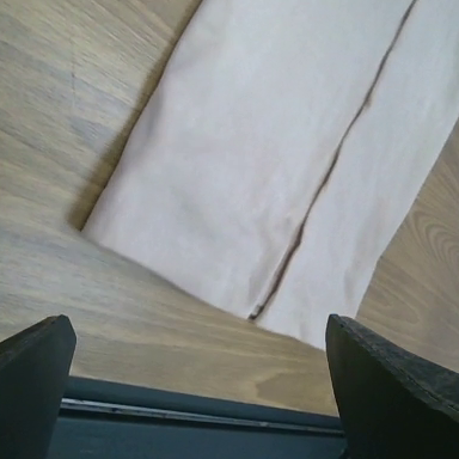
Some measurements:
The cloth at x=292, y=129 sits 157 millimetres from the gripper's fingertips.
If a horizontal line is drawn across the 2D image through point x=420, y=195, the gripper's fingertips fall below it.
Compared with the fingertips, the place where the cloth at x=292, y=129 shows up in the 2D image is higher.
